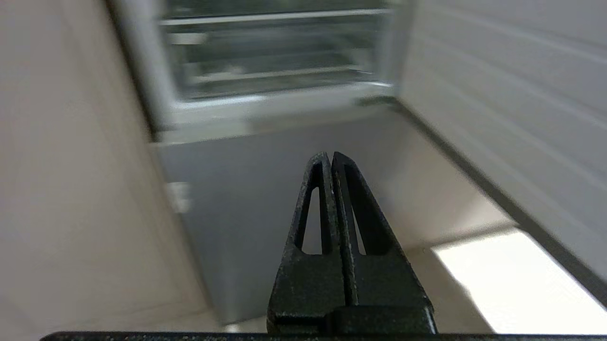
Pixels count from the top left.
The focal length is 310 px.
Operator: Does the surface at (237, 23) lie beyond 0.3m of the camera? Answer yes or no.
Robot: Yes.
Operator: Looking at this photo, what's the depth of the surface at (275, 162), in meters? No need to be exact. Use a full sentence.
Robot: The camera is separated from the surface at (275, 162) by 0.68m.
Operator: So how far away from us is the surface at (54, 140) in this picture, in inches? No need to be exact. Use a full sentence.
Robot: Looking through the camera, the surface at (54, 140) is about 24in away.
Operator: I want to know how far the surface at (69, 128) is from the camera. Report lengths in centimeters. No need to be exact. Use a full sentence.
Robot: From the viewpoint of this photo, the surface at (69, 128) is 60cm away.
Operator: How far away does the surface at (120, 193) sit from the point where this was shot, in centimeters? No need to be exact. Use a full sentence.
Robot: The estimated depth of the surface at (120, 193) from the camera is 71cm.
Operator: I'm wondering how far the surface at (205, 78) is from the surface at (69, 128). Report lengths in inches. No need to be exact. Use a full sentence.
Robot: The direct distance between the surface at (69, 128) and the surface at (205, 78) works out to 11in.
